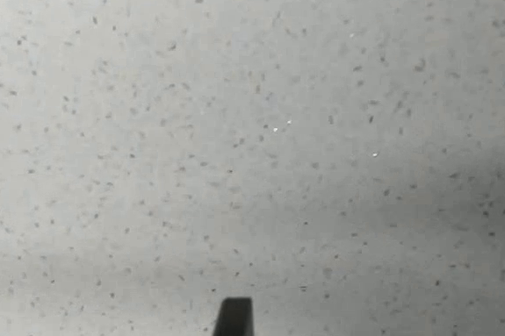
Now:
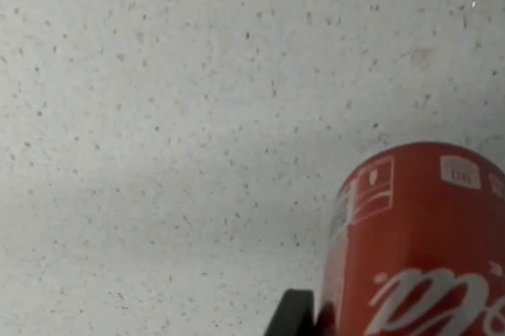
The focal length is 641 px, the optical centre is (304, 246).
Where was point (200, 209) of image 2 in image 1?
out of view
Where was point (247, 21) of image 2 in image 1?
[440, 269]
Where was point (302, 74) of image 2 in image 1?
[487, 321]
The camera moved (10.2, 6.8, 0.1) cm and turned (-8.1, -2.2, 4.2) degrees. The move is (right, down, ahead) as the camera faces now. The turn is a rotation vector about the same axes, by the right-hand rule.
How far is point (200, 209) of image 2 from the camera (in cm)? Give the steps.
In image 1: out of view, so can't triangulate
Depth by eye ≈ 34.9 cm
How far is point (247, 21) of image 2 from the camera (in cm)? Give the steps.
In image 1: (440, 269)
Lens distortion: small
Without the rotation = (440, 269) rotated by (8.1, 2.2, -4.2) degrees = (465, 167)
Shift in x = 465 - 247 = 218 px
Pixels from centre = 465 - 304 = 161 px
Depth = (focal length · move right - pixels from centre · move ahead) / shift = (641 · 10.2 - 161 · 0.1) / 218 = (6538.2 - 16.1) / 218 = 6522.1 / 218 = 29.9 cm
